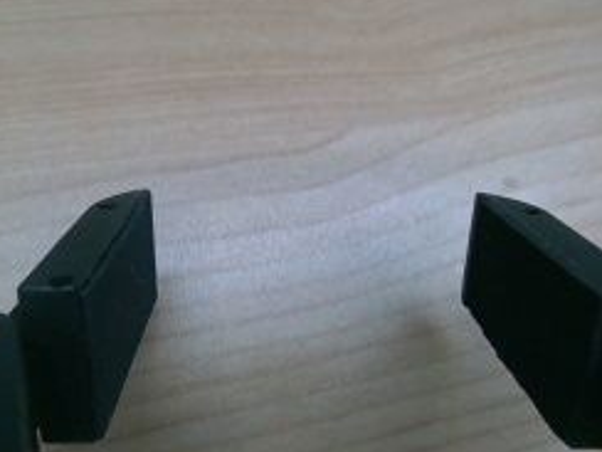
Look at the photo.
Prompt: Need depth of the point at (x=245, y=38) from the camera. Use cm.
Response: Roughly 14.6 centimetres from the viewpoint.

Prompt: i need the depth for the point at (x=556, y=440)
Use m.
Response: It's 0.113 metres away.

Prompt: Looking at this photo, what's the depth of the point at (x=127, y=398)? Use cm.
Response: Roughly 10.5 centimetres from the viewpoint.

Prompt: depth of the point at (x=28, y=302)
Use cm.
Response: It's about 6.4 centimetres away.

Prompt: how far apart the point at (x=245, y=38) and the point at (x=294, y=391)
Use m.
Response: Straight line: 0.094 metres.

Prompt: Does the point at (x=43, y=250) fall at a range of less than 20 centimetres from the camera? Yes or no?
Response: Yes

